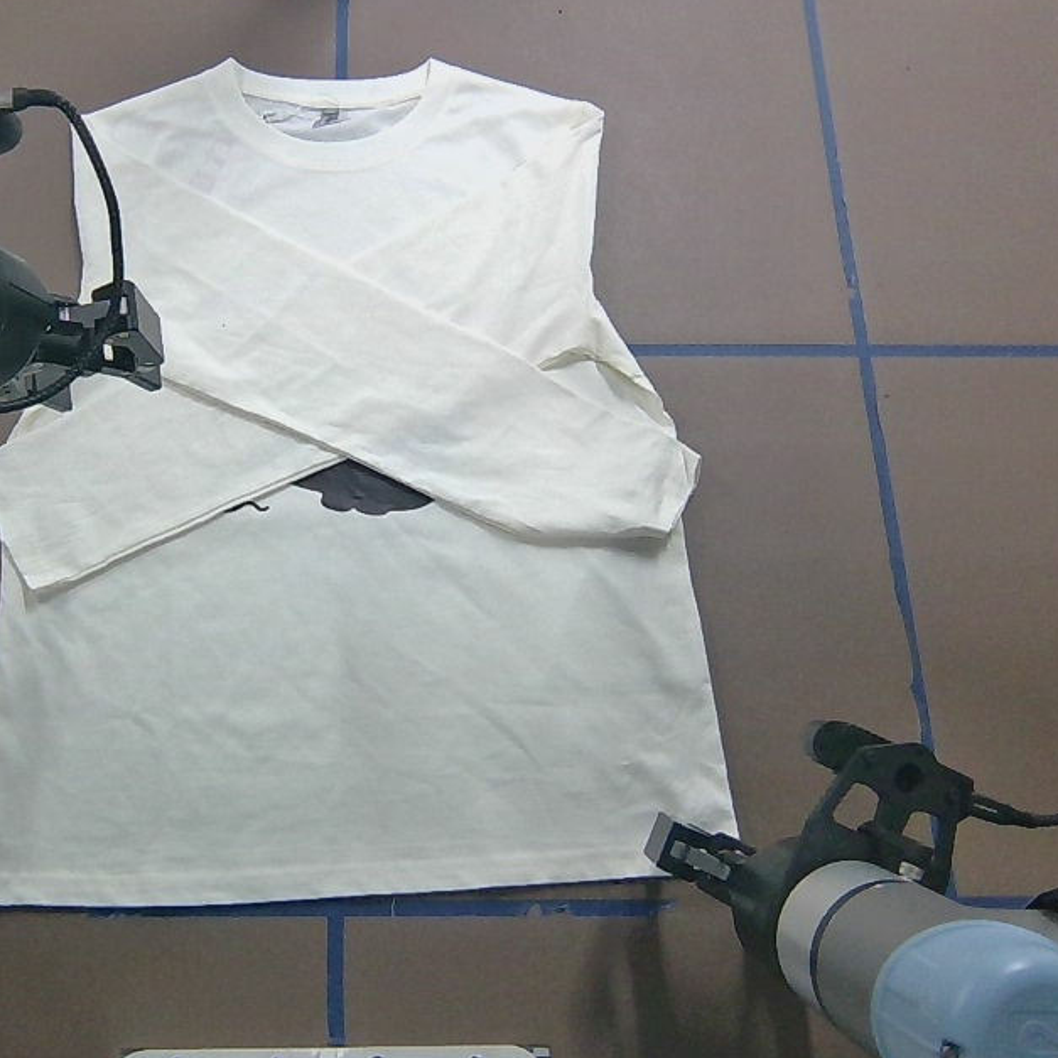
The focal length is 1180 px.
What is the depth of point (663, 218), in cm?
94.1
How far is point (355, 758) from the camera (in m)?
0.79
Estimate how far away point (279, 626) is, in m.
0.82
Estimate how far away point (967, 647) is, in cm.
82.2
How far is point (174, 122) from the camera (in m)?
0.97
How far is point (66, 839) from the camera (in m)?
0.77
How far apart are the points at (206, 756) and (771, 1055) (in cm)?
40.1
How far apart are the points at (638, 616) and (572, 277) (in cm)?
26.6
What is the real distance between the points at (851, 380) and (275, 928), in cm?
57.6
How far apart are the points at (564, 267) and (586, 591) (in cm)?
25.6
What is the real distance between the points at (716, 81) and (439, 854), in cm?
66.5
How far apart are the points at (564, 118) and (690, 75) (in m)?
0.12
